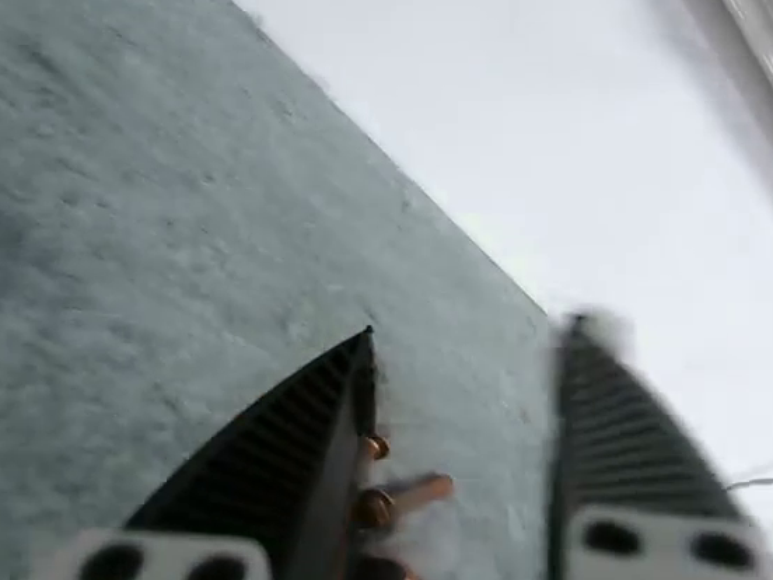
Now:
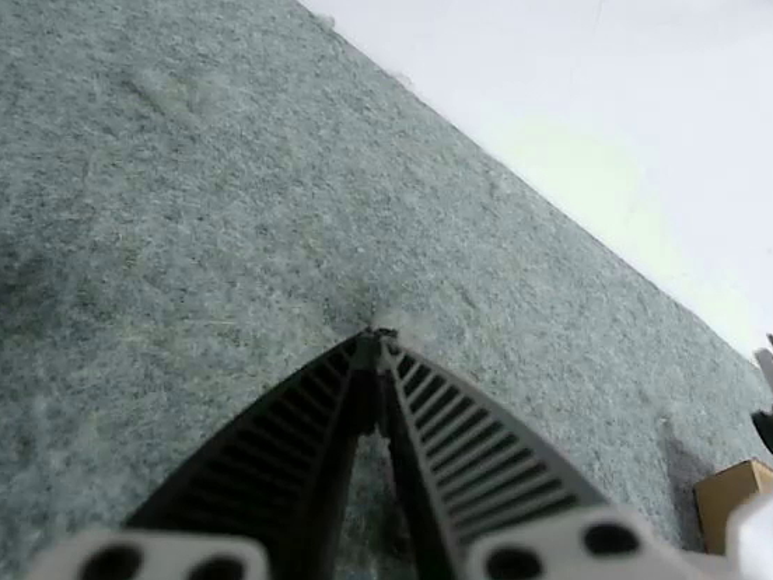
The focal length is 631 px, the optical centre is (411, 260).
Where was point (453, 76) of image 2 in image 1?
[374, 90]
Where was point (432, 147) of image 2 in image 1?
[349, 159]
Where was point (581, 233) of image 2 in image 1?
[481, 255]
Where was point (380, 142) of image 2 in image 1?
[299, 148]
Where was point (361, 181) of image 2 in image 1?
[279, 186]
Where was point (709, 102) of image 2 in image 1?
[604, 148]
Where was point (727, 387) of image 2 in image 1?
hidden
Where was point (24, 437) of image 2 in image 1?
out of view
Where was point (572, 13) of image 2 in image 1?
[492, 48]
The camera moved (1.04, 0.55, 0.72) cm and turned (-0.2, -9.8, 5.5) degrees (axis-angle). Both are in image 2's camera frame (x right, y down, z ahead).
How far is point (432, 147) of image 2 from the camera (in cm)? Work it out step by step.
In image 1: (349, 159)
Lens distortion: small
Without the rotation = (349, 159) rotated by (0.2, 9.8, -5.5) degrees = (448, 158)
Shift in x = 448 - 432 = 16 px
Pixels from centre = 448 - 411 = 37 px
Depth = (focal length * move right - pixels from centre * move ahead) / shift = (631 * 1.04 - 37 * 0.72) / 16 = (656.24 - 26.64) / 16 = 629.6 / 16 = 39.4 cm
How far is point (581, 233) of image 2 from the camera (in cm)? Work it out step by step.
In image 1: (481, 255)
Lens distortion: small
Without the rotation = (481, 255) rotated by (0.2, 9.8, -5.5) degrees = (592, 240)
Shift in x = 592 - 581 = 11 px
Pixels from centre = 592 - 411 = 181 px
Depth = (focal length * move right - pixels from centre * move ahead) / shift = (631 * 1.04 - 181 * 0.72) / 11 = (656.24 - 130.32) / 11 = 525.92 / 11 = 47.8 cm
